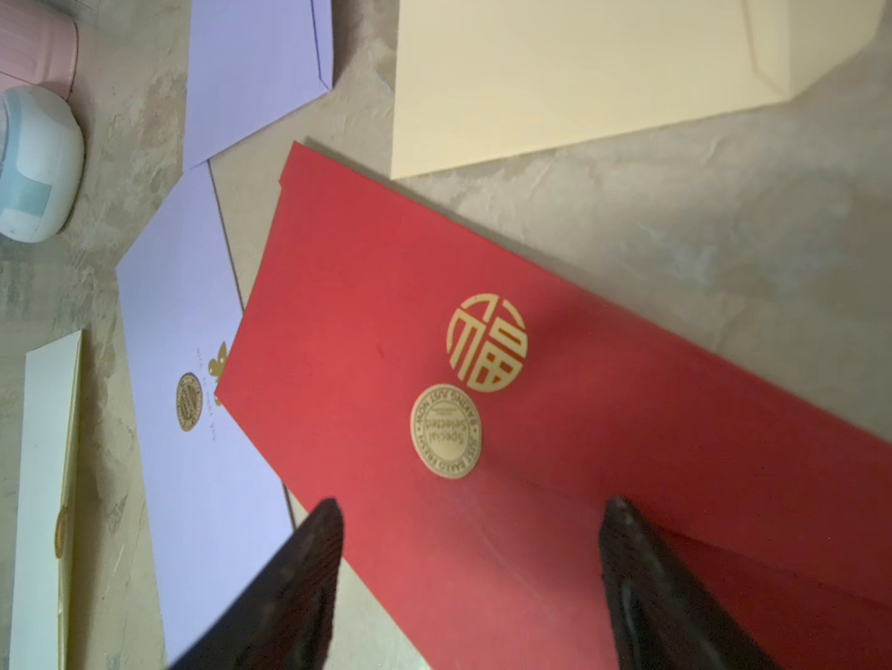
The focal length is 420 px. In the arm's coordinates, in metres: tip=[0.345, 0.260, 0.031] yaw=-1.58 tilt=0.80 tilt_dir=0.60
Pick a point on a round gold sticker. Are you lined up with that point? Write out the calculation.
Round gold sticker: pixel (445, 439)
Where the gripper would land if lowered vertically: (511, 510)
Gap right in the image ≈ -0.020 m
Gap up in the image ≈ 0.015 m
Image right, in the arm's axes = (cos(yaw), sin(yaw)) = (cos(-1.58), sin(-1.58)) = (-0.009, -1.000)
Image up, in the arm's axes = (-sin(yaw), cos(yaw)) = (1.000, -0.009)
Move = gap right * image right + gap up * image up = -0.020 * (-0.009, -1.000) + 0.015 * (1.000, -0.009) = (0.015, 0.020) m
Target = tip + move = (0.345, 0.260) + (0.015, 0.020) = (0.360, 0.280) m
Length of the move = sqrt(0.015^2 + 0.020^2) = 0.025 m
Lined up (within 0.02 m)? 0.025 >= 0.02, so no
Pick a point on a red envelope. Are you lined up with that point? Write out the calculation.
Red envelope: pixel (529, 441)
Where the gripper would land if lowered vertically: (511, 510)
Gap right in the image ≈ 0.006 m
Gap up in the image ≈ 0.017 m
Image right, in the arm's axes = (cos(yaw), sin(yaw)) = (cos(-1.58), sin(-1.58)) = (-0.009, -1.000)
Image up, in the arm's axes = (-sin(yaw), cos(yaw)) = (1.000, -0.009)
Move = gap right * image right + gap up * image up = 0.006 * (-0.009, -1.000) + 0.017 * (1.000, -0.009) = (0.017, -0.006) m
Target = tip + move = (0.345, 0.260) + (0.017, -0.006) = (0.362, 0.254) m
Length of the move = sqrt(0.017^2 + (-0.006)^2) = 0.018 m
Lined up (within 0.02 m)? 0.018 < 0.02, so yes
